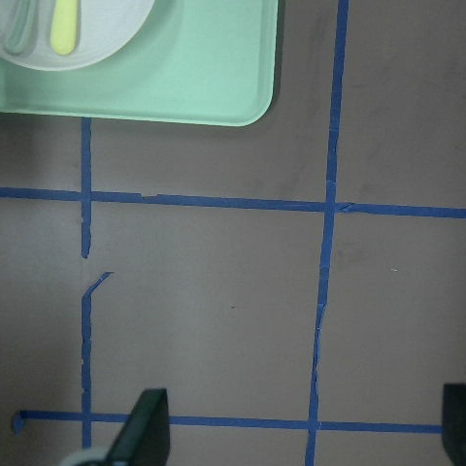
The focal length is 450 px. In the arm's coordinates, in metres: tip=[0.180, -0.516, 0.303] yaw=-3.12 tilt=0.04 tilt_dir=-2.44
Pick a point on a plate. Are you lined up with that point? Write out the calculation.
Plate: pixel (108, 21)
Where the gripper would land: (274, 267)
Gap right in the picture ≈ -0.152 m
Gap up in the picture ≈ 0.239 m
Picture right, in the arm's axes = (cos(yaw), sin(yaw)) = (cos(-3.12), sin(-3.12)) = (-1.000, -0.022)
Picture up, in the arm's axes = (-sin(yaw), cos(yaw)) = (0.022, -1.000)
Move = gap right × picture right + gap up × picture up = -0.152 × (-1.000, -0.022) + 0.239 × (0.022, -1.000) = (0.157, -0.236) m
New position = tip + move = (0.180, -0.516) + (0.157, -0.236) = (0.337, -0.752) m
Length of the move = √(0.157² + (-0.236)²) = 0.283 m
Lined up (within 0.02 m)? 0.283 ≥ 0.02, so no
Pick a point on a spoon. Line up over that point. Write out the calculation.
Spoon: pixel (65, 19)
Where the gripper would land: (274, 267)
Gap right in the picture ≈ -0.190 m
Gap up in the picture ≈ 0.240 m
Picture right, in the arm's axes = (cos(yaw), sin(yaw)) = (cos(-3.12), sin(-3.12)) = (-1.000, -0.022)
Picture up, in the arm's axes = (-sin(yaw), cos(yaw)) = (0.022, -1.000)
Move = gap right × picture right + gap up × picture up = -0.190 × (-1.000, -0.022) + 0.240 × (0.022, -1.000) = (0.195, -0.236) m
New position = tip + move = (0.180, -0.516) + (0.195, -0.236) = (0.375, -0.752) m
Length of the move = √(0.195² + (-0.236)²) = 0.306 m
Lined up already (within 0.02 m)? 0.306 ≥ 0.02, so no
